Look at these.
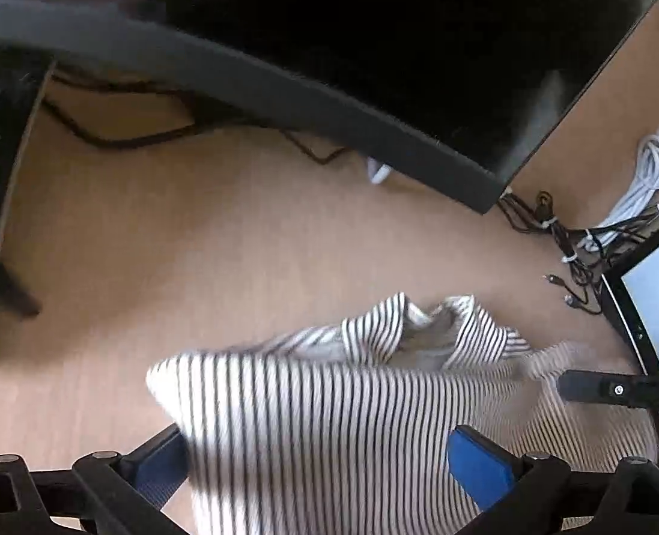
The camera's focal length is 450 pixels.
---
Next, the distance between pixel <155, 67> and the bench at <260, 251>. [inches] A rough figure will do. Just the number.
5
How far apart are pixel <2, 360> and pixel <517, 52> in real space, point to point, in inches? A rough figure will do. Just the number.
8
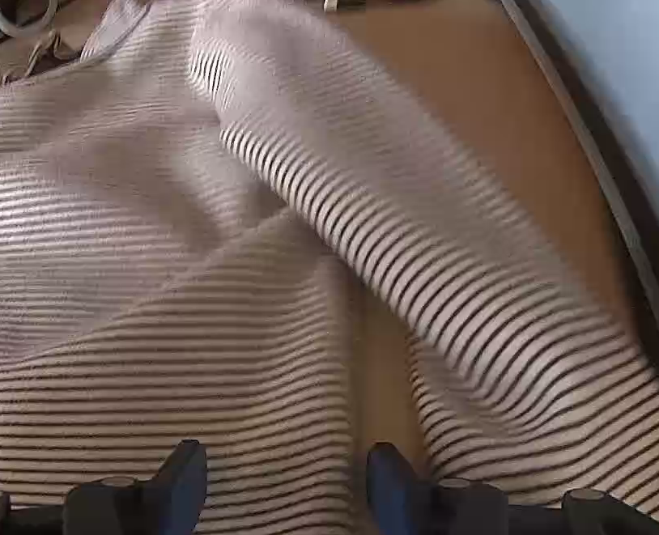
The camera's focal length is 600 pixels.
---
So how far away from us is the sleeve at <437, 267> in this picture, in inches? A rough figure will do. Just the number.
6
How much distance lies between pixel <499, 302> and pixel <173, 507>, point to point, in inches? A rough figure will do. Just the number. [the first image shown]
10
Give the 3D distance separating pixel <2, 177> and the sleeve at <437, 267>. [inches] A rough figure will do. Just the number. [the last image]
8
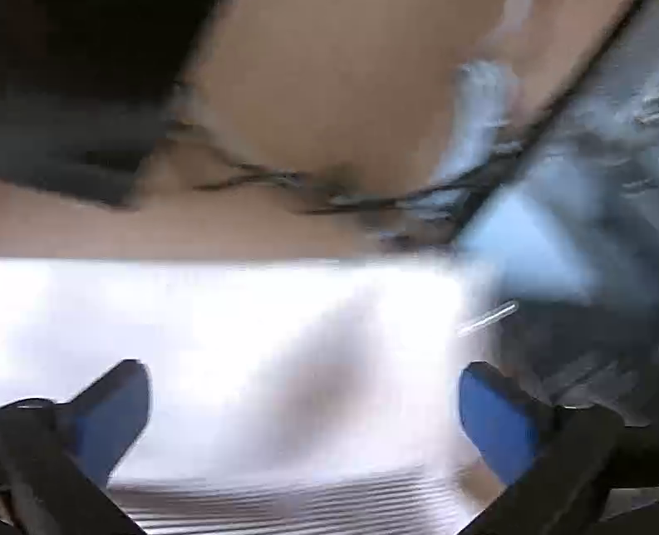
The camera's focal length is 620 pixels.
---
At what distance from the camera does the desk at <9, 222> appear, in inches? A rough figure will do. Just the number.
13
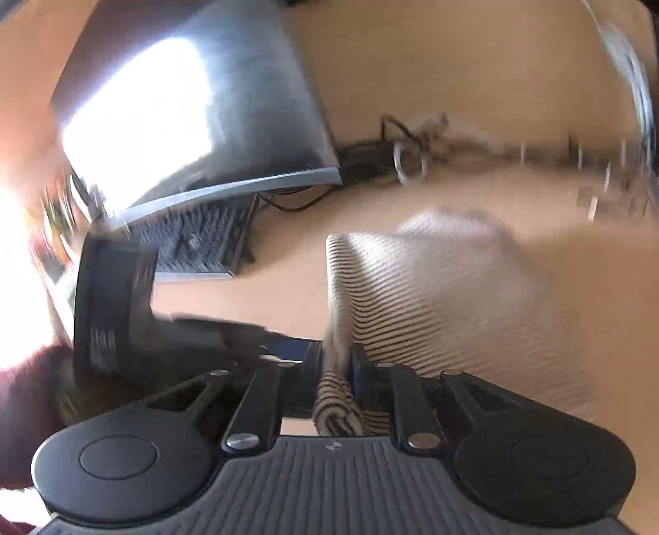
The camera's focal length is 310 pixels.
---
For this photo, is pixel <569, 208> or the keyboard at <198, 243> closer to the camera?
pixel <569, 208>
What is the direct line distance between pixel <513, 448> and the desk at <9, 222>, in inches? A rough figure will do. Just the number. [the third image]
13
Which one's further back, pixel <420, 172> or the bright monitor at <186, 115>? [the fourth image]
pixel <420, 172>
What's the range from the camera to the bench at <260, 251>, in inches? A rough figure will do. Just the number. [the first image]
9
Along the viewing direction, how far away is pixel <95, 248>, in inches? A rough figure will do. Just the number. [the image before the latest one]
14
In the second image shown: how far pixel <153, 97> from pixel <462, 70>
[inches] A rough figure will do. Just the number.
6
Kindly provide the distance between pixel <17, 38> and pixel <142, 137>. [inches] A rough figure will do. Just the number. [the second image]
10
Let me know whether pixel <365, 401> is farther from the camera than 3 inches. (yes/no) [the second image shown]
yes
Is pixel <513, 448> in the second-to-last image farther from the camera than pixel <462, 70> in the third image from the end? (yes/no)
no
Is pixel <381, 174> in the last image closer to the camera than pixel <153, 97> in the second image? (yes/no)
no
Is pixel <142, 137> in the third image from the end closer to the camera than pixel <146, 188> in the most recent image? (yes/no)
yes
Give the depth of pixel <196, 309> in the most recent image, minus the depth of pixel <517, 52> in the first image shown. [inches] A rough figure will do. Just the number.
9
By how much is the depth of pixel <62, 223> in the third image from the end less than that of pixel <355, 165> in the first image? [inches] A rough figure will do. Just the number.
4
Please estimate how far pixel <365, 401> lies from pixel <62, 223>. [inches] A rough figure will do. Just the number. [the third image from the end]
5
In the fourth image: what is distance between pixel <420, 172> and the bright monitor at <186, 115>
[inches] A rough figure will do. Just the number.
12
